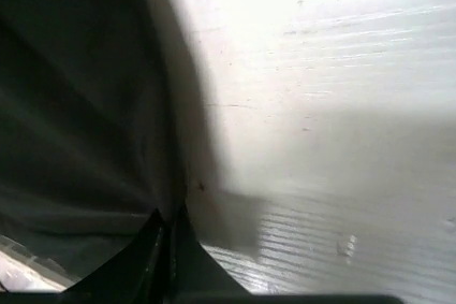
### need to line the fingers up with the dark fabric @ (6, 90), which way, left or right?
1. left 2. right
1. left

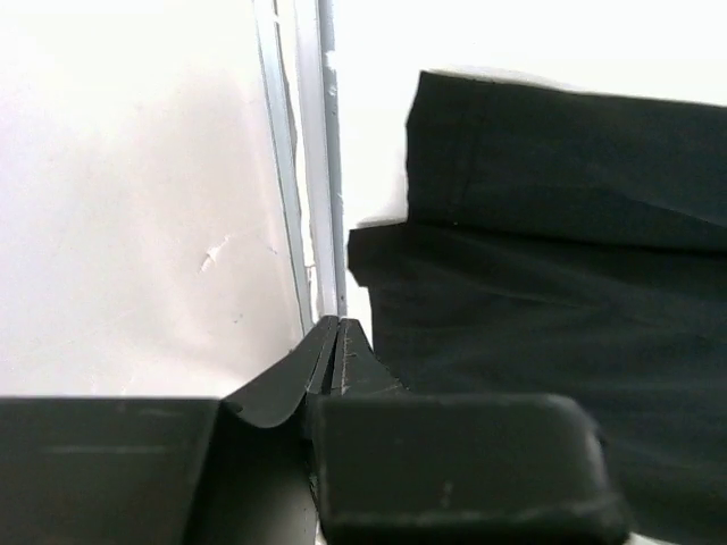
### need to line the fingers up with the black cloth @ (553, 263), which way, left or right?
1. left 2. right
2. right

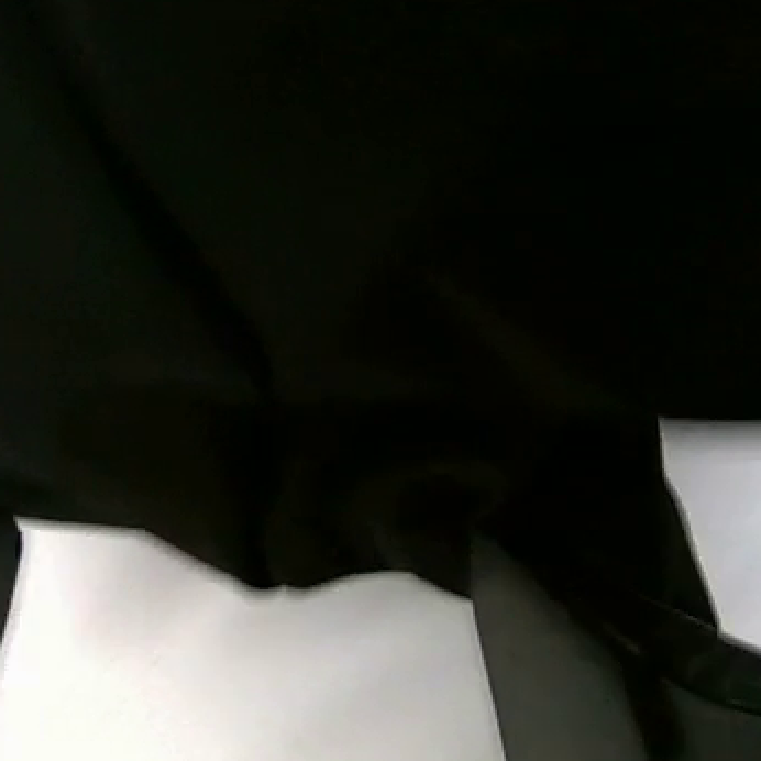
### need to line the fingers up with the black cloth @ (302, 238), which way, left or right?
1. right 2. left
1. right

